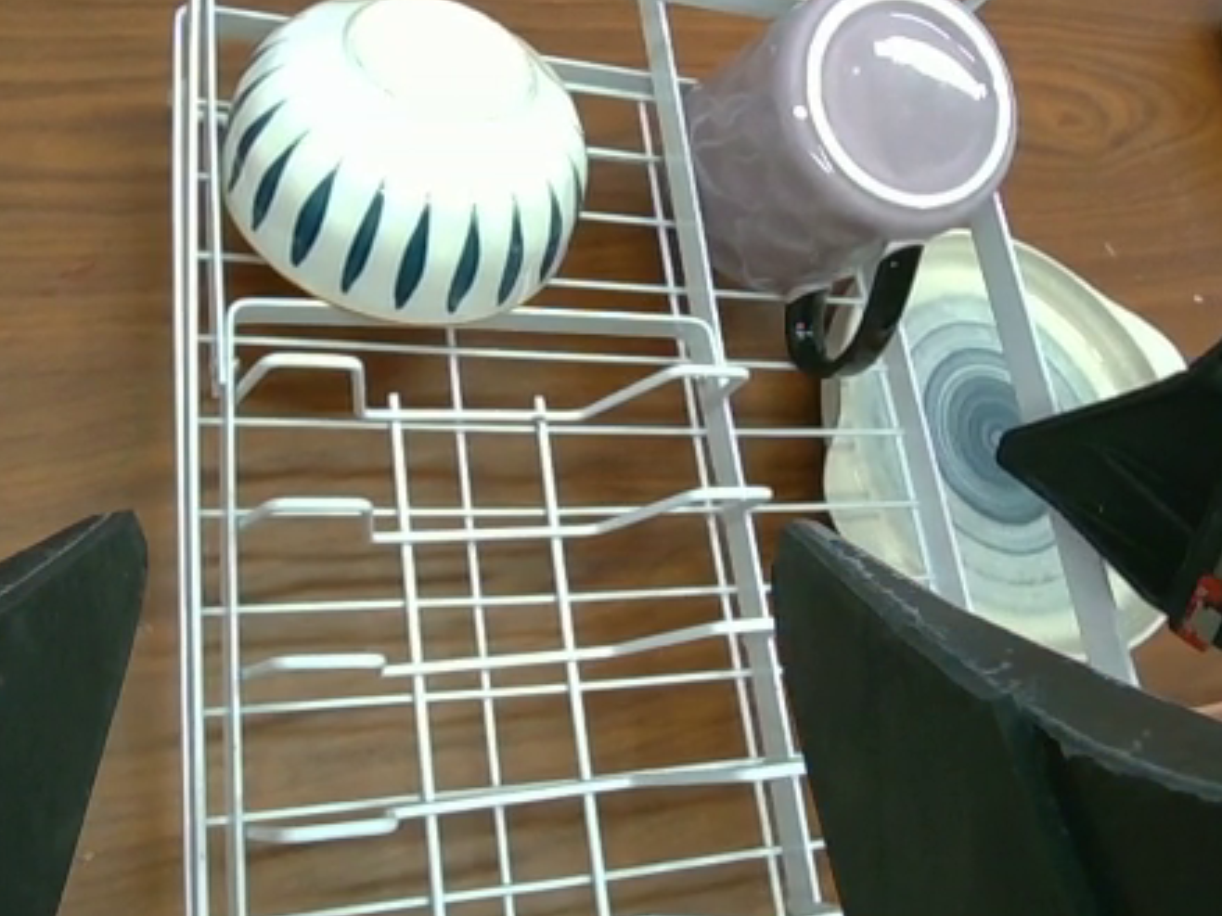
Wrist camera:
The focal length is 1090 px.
Which vertical edge of the picture, left or right, is furthest from the black handle? -> left
To blur out the cup for privacy, which half of the image should I blur, left or right? -> right
Would the cup survive a crop that discards the left half of the image? -> yes
